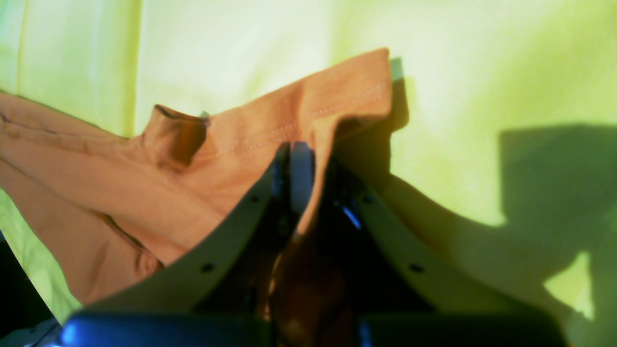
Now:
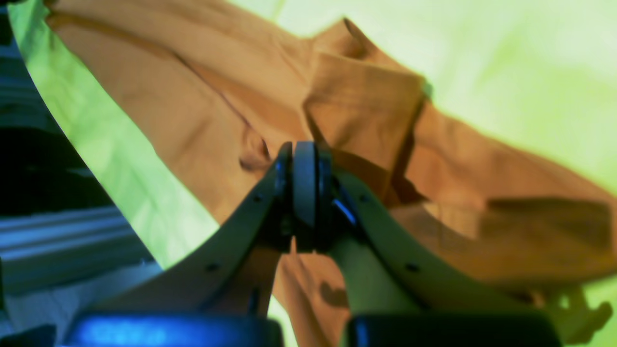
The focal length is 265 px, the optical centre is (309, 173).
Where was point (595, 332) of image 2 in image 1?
out of view
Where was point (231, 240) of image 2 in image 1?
on the gripper
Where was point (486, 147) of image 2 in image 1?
hidden
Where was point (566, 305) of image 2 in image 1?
out of view
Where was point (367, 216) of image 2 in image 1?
on the gripper
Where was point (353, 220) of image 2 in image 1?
on the gripper
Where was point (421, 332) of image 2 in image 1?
on the gripper
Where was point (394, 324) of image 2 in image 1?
on the gripper
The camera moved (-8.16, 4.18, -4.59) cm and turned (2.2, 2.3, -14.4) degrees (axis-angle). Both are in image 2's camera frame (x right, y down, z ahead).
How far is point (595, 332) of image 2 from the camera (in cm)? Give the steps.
In image 1: out of view, so can't triangulate
Estimated depth: about 12.4 cm
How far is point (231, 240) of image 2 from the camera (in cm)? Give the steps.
In image 1: it moves with the camera, so can't triangulate
Estimated depth: about 6.8 cm
